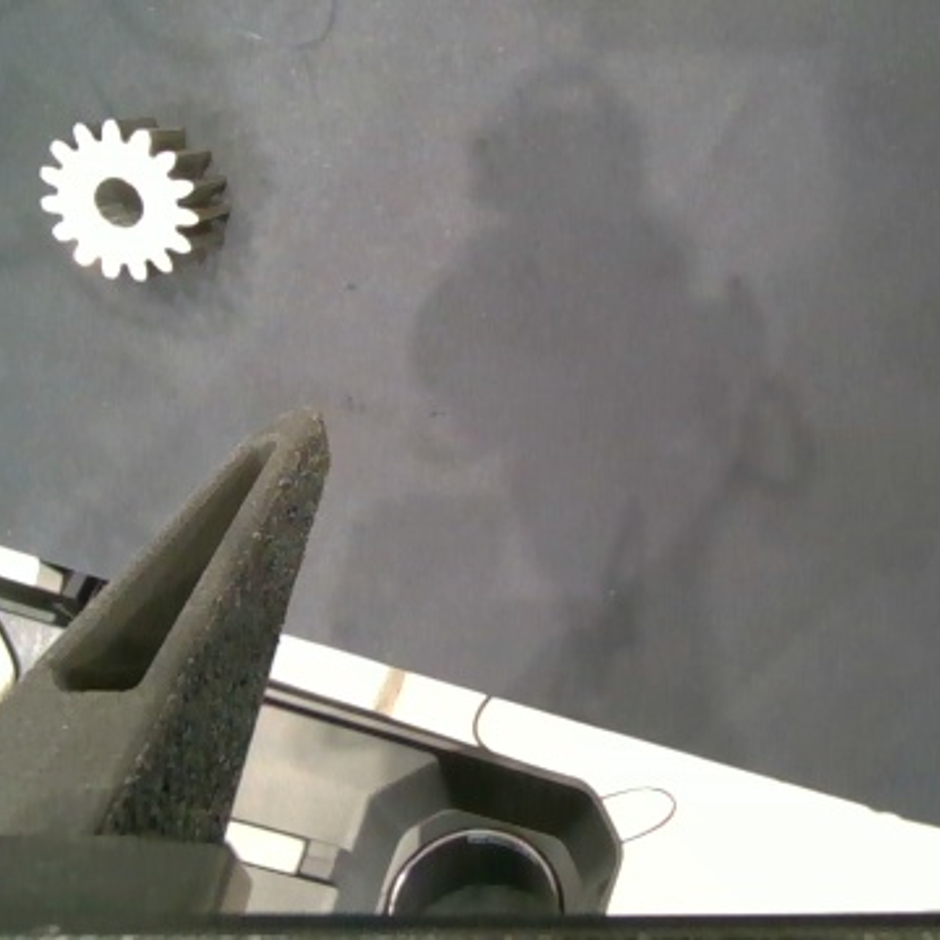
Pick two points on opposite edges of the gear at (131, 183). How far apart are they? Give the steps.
Physical span ≈ 4.8 cm
Endpoints: (120, 121), (148, 275)
Apparent span = sqrt((148 - 120)^2 + (275 - 121)^2) = 157 px
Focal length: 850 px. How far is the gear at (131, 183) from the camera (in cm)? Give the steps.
Distance = focal length * physical span / apparent span = 850 * 4.8 / 157 = 26.0 cm
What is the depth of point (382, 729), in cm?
45.3
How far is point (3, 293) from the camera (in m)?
0.31
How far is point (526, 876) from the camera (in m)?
0.44
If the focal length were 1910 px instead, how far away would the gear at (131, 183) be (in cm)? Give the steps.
Distance = focal length * physical span / apparent span = 1910 * 4.8 / 157 = 58.4 cm
